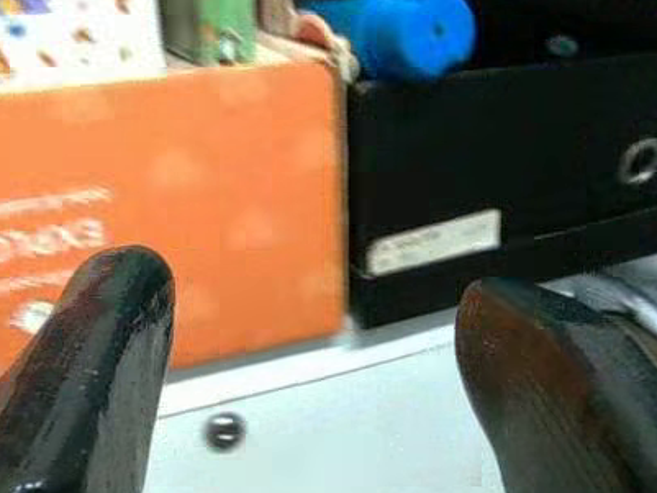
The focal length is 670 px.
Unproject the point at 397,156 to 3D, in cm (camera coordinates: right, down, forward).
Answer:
(3.1, -4.1, 30.5)

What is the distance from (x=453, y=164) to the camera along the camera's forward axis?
1.043 feet

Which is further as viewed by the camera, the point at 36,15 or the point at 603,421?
the point at 36,15

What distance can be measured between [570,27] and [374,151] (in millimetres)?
109

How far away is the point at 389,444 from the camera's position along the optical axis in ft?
1.31

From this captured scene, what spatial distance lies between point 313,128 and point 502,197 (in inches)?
4.25

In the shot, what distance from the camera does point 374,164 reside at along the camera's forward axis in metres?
0.30

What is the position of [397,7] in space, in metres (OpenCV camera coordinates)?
(0.027, -0.096, 0.269)

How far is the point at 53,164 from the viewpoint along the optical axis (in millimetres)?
252

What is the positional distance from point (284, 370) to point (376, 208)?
10.1 centimetres

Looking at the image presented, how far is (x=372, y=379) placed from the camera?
37.4 cm

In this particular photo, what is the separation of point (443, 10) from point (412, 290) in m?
0.14

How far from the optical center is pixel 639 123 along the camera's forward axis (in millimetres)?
349

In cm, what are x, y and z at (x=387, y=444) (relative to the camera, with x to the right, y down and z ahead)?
(3.4, 11.9, 40.0)

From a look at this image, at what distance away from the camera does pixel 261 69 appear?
0.883 ft

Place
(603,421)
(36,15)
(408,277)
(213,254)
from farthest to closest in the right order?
1. (408,277)
2. (213,254)
3. (36,15)
4. (603,421)

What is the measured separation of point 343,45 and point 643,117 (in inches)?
6.45

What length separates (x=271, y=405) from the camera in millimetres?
356

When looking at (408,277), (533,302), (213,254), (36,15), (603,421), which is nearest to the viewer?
(603,421)

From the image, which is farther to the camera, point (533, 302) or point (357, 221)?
point (357, 221)

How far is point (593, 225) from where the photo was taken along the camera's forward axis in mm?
369

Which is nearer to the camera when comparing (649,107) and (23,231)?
(23,231)
